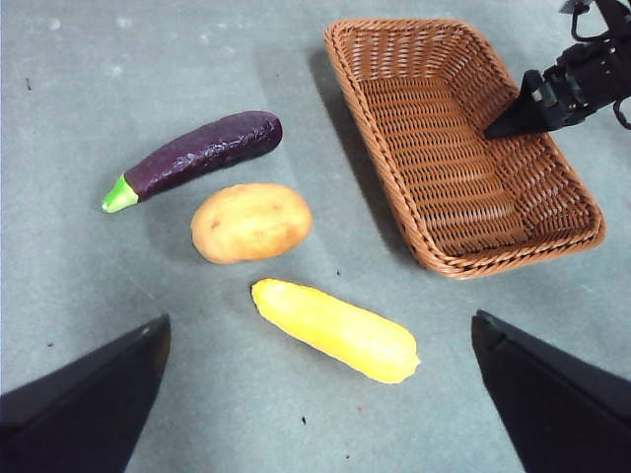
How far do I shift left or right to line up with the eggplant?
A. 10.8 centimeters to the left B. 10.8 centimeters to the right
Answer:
A.
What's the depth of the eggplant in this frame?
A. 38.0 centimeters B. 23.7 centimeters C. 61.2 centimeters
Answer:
A.
